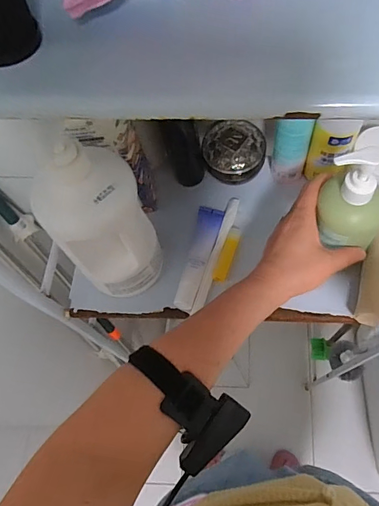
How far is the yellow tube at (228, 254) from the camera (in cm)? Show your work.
Edge pixels: (237, 227), (217, 282)
Real size ≈ 7.4 cm
Apparent size = √((237 − 217)² + (282 − 227)²) = 59 px
Focal length ≈ 400 px
Depth = focal length × real size ÷ apparent size = 400 × 7.4 ÷ 59 = 50.2 cm
